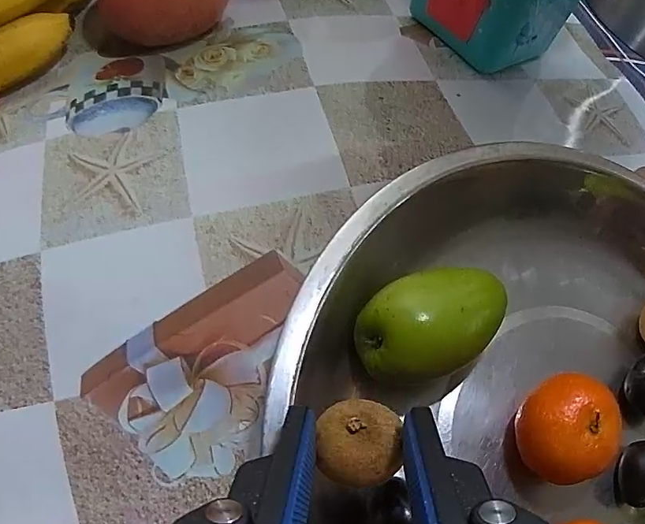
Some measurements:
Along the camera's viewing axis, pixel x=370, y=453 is 11.6 centimetres out.
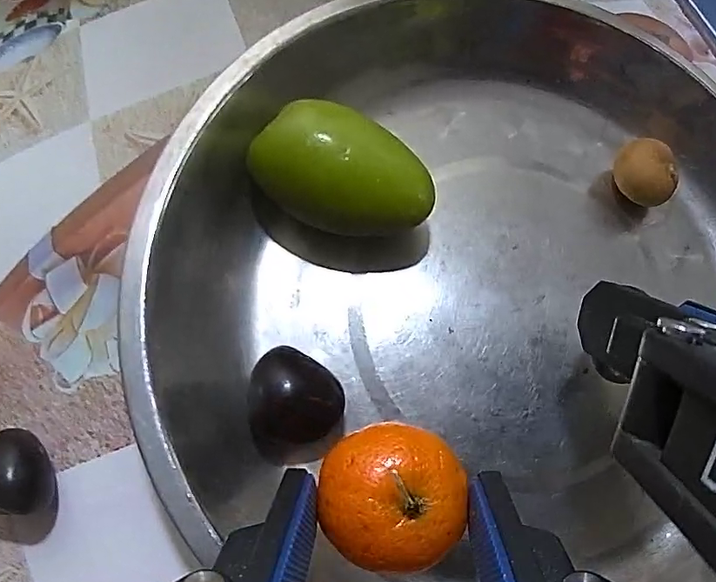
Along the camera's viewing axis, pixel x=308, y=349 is 16.1 centimetres out.
